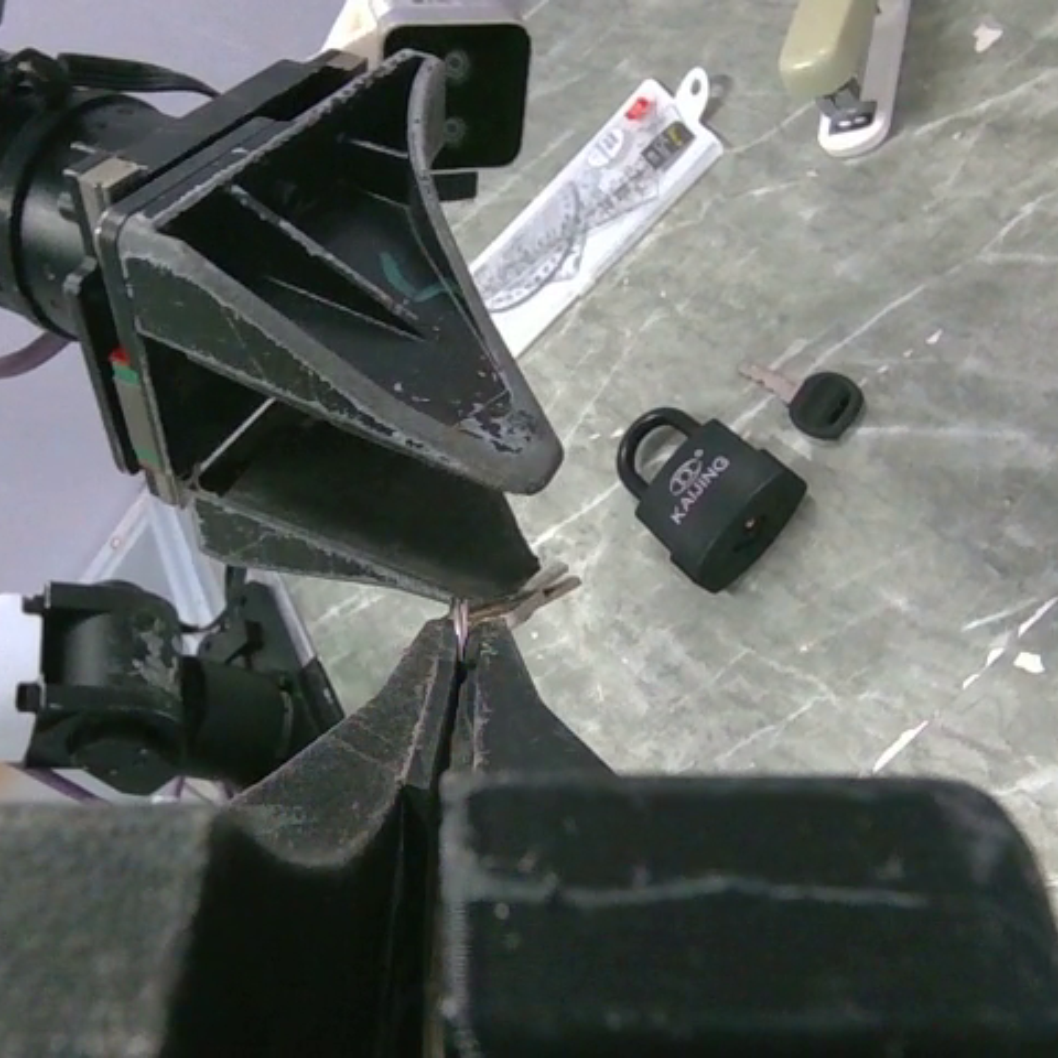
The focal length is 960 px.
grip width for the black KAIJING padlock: 5.0 cm
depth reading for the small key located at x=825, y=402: 37.9 cm
